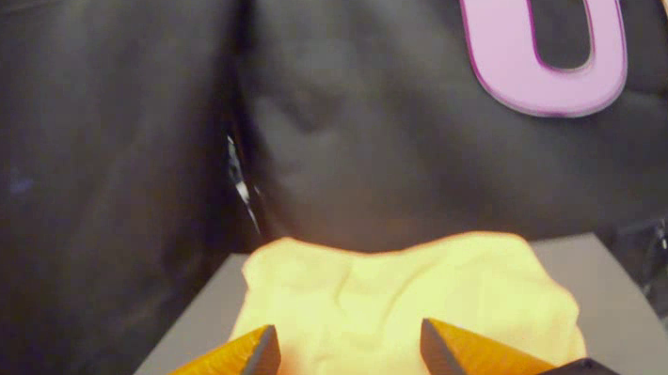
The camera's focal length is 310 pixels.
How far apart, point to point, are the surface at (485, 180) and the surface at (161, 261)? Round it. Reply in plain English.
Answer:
Roughly 0.42 m in a straight line.
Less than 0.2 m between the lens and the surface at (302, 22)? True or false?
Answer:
false
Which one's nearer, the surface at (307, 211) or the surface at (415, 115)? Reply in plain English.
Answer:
It's the surface at (415, 115).
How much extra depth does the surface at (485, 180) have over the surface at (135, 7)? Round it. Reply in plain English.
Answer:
The surface at (485, 180) sits 0.18 m further back.
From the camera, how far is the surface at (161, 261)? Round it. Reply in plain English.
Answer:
Somewhere near 0.29 m.
